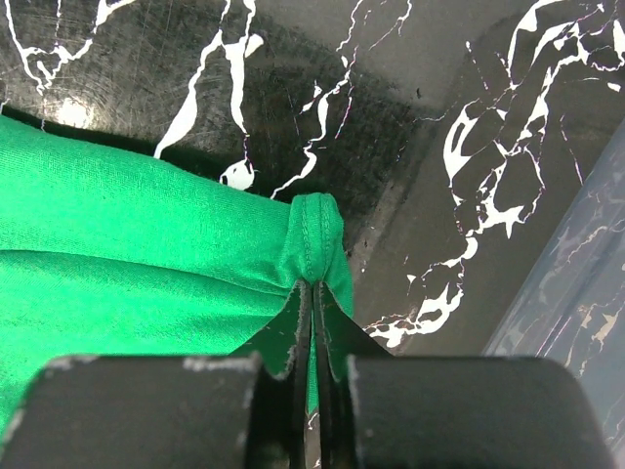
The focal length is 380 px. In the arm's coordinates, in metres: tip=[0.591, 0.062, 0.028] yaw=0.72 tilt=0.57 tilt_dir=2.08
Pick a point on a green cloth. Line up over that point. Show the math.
Green cloth: pixel (133, 256)
Going straight down, the gripper lands at: (308, 274)
Gap right in the picture ≈ -0.066 m
Gap up in the picture ≈ 0.016 m
Picture right, in the arm's axes = (cos(yaw), sin(yaw)) = (cos(0.72), sin(0.72)) = (0.752, 0.659)
Picture up, in the arm's axes = (-sin(yaw), cos(yaw)) = (-0.659, 0.752)
Move = gap right * picture right + gap up * picture up = -0.066 * (0.752, 0.659) + 0.016 * (-0.659, 0.752) = (-0.060, -0.031) m
New position = tip + move = (0.591, 0.062) + (-0.060, -0.031) = (0.531, 0.031) m
Distance to move = sqrt((-0.060)^2 + (-0.031)^2) = 0.068 m
Lined up before moving (within 0.02 m)? 0.068 >= 0.02, so no
